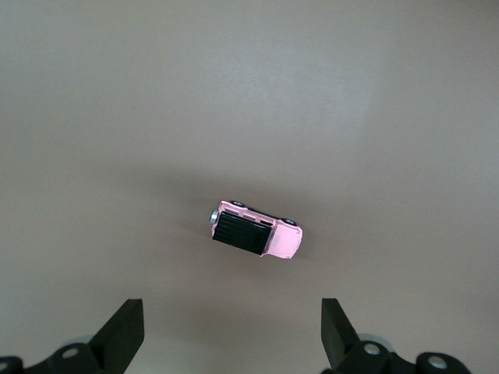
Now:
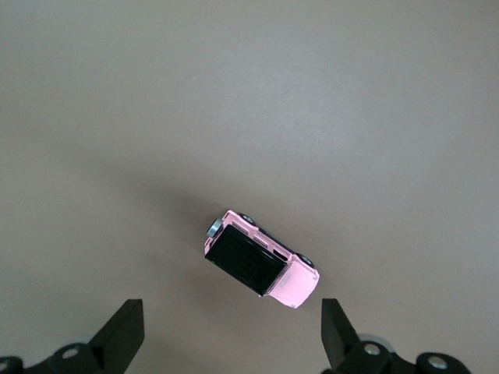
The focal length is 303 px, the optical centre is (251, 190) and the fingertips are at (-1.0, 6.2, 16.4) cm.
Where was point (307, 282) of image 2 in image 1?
[293, 237]
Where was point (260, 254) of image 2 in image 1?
[251, 226]
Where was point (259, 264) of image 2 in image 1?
[252, 234]
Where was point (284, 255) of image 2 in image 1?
[269, 222]
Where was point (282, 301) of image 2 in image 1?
[278, 256]
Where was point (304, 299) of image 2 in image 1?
[295, 250]
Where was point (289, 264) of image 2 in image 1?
[275, 227]
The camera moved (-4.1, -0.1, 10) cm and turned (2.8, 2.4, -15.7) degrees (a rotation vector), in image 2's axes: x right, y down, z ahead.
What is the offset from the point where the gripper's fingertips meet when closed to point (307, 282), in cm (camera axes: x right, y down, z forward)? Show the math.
Match in image 1: (293, 237)
Lens distortion: small
Corrected for the turn = (293, 237) rotated by (-2.8, -2.4, 15.7) degrees = (264, 260)
Parallax in x = 264 - 307 = -43 px
Pixels from centre = 264 - 251 = 13 px
Depth = (focal length × move right - pixels from centre × move ahead) / parallax = (303 × (-4.1) - 13 × 10) / (-43) = (-1242.3 - 130) / (-43) = -1372.3 / (-43) = 31.9 cm
Right of the camera = (x - centre x) × depth / focal length = (307 - 251) × 31.9 / 303 = 5.9 cm
Down from the camera = (y - centre y) × depth / focal length = (282 - 190) × 31.9 / 303 = 9.7 cm
Offset = (right, down, depth) - fingertips = (5.9, 9.7, 31.9) - (-1.0, 6.2, 16.4) = (6.9, 3.5, 15.5) cm
If I closed now, would that point be between the fingertips? no
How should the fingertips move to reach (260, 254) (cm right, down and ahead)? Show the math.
Match in image 1: (251, 226)
Lens distortion: small
Corrected for the turn = (251, 226) rotated by (-2.8, -2.4, 15.7) degrees = (227, 238)
Parallax in x = 227 - 260 = -33 px
Pixels from centre = 227 - 251 = -24 px
Depth = (focal length × move right - pixels from centre × move ahead) / parallax = (303 × (-4.1) - (-24) × 10) / (-33) = (-1242.3 - (-240)) / (-33) = -1002.3 / (-33) = 30.4 cm
Right of the camera = (x - centre x) × depth / focal length = (260 - 251) × 30.4 / 303 = 0.9 cm
Down from the camera = (y - centre y) × depth / focal length = (254 - 190) × 30.4 / 303 = 6.4 cm
Offset = (right, down, depth) - fingertips = (0.9, 6.4, 30.4) - (-1.0, 6.2, 16.4) = (1.9, 0.2, 14.0) cm
If I closed now, would that point be between the fingertips? no
